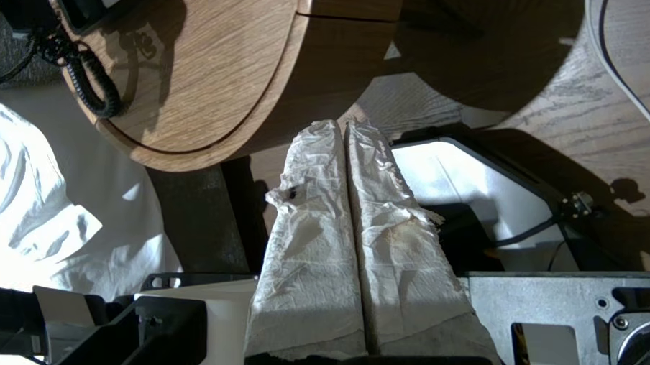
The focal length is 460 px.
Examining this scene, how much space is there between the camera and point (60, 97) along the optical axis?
0.82 metres

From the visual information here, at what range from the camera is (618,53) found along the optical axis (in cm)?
75.5

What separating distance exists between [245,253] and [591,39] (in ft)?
2.91

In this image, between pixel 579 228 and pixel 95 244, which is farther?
pixel 95 244

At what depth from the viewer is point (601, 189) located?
2.743ft

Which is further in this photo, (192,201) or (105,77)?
(192,201)

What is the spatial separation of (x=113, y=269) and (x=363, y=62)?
68.9cm

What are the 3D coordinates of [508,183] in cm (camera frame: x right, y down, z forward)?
(25.3, 0.0, 65.2)

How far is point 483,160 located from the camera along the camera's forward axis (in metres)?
0.66

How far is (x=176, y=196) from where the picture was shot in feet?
3.33

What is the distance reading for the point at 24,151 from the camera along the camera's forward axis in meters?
0.76

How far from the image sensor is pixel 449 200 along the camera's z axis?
69.8cm

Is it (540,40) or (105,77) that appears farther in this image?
(540,40)

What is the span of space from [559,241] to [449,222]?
0.488 ft

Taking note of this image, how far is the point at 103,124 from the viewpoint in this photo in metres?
0.53

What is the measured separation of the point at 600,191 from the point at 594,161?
0.185 feet

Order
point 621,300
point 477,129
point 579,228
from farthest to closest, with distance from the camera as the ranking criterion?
point 477,129 > point 579,228 > point 621,300

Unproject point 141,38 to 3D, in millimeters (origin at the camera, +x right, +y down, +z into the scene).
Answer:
(-187, -147, 451)

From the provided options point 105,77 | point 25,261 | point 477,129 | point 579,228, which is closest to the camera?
point 105,77

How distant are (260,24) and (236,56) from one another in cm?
3.9

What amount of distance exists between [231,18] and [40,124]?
0.59 metres

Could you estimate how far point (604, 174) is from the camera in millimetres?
826

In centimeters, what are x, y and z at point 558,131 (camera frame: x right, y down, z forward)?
(41.8, -9.2, 84.3)
